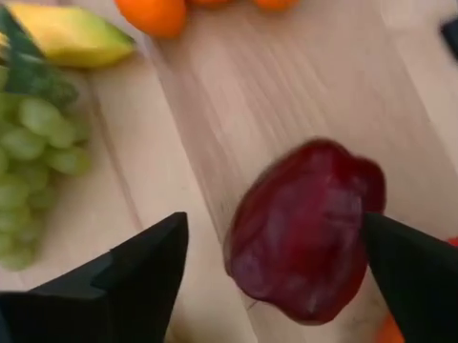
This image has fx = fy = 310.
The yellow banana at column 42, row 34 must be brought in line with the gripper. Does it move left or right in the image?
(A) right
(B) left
(A) right
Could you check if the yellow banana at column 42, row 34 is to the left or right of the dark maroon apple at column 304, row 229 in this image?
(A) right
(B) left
(B) left
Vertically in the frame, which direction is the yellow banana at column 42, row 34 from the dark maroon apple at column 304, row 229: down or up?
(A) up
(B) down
(A) up
